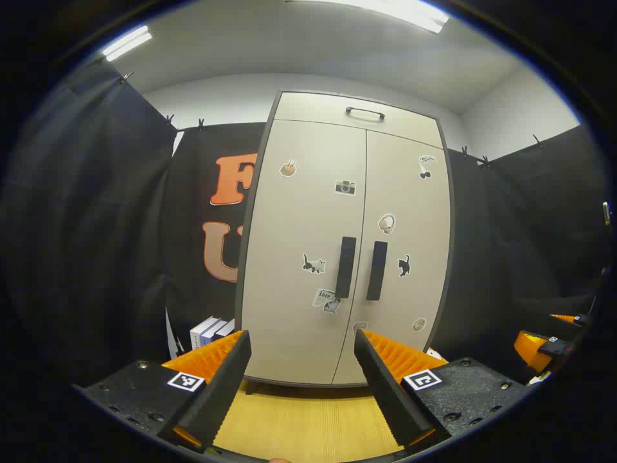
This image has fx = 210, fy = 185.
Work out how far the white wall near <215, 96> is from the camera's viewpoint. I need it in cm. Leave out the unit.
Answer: 132.9
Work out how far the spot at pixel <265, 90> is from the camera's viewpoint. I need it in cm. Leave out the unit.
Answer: 136.4
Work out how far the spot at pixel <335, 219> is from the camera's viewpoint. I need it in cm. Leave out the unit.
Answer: 46.7
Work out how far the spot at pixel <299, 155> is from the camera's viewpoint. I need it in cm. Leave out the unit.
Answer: 48.6
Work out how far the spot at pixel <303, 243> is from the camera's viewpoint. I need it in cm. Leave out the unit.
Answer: 46.3
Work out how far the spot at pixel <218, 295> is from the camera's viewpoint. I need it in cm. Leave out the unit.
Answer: 96.6
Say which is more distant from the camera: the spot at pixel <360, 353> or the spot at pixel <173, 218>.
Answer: spot at pixel <173, 218>
